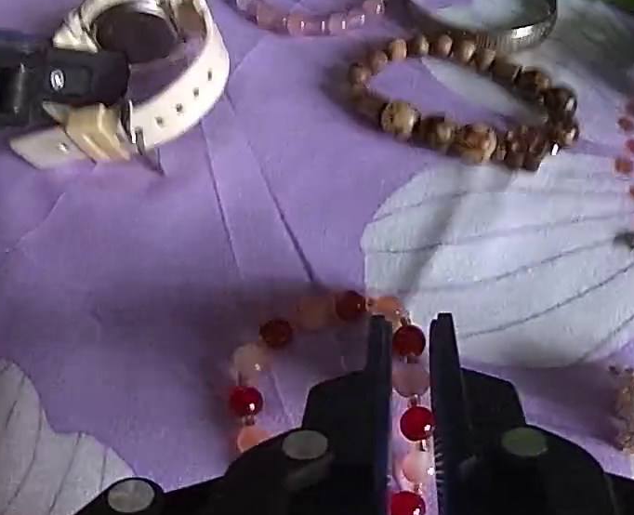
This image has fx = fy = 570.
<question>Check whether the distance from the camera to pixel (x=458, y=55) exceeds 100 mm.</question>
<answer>yes</answer>
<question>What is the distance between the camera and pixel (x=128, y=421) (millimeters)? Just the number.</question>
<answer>136</answer>
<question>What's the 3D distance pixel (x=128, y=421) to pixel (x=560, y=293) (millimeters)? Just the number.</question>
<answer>115</answer>
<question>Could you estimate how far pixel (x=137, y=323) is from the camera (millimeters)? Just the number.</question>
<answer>149</answer>
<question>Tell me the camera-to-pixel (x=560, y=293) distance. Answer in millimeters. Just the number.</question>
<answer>138</answer>
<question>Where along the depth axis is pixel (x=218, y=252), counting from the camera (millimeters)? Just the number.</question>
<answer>156</answer>
